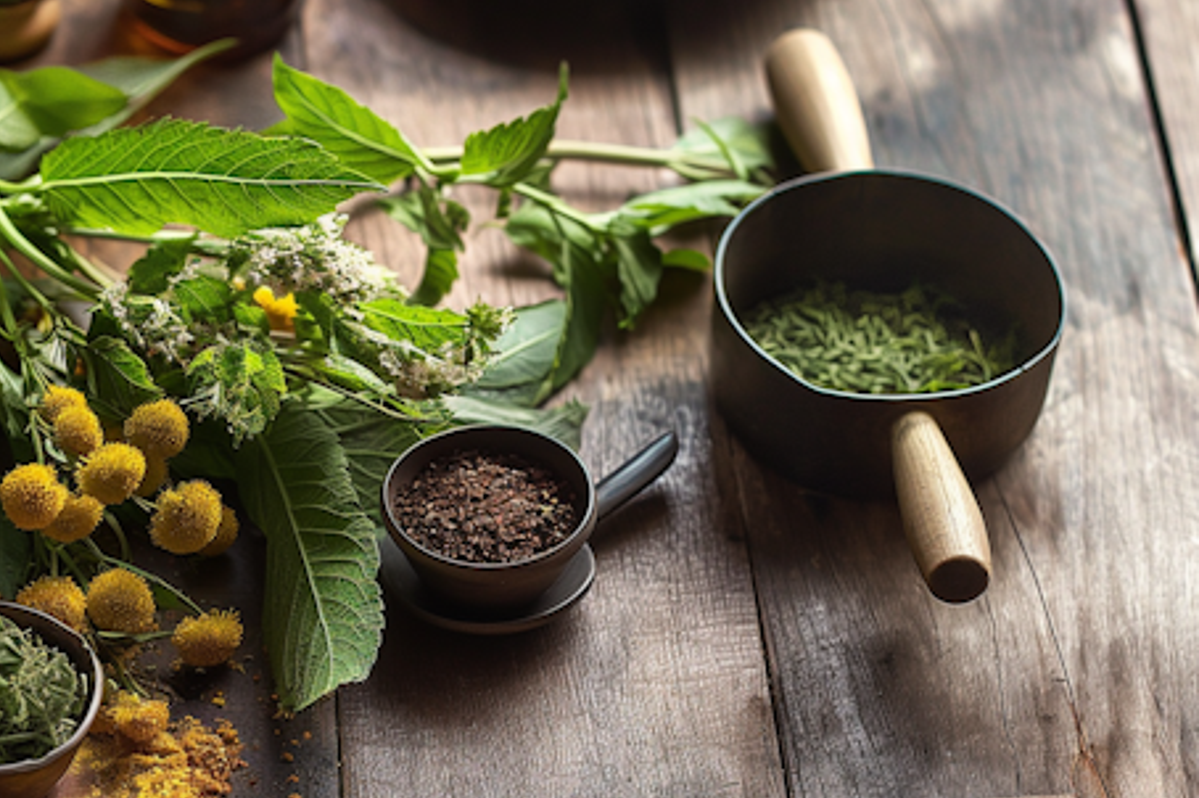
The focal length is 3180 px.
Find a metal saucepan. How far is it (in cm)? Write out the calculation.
Position in the image: (880, 254)
Edge pixels: (790, 33), (965, 598)
Span in pixels = sqrt((965 - 790)^2 + (598 - 33)^2) = 591 px
Actual span ≈ 21.4 cm
Depth = focal length * actual span / span in pixels = 3180 * 21.4 / 591 = 115.1 cm
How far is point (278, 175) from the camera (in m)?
1.081
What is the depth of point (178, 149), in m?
1.090
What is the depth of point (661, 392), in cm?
117.6
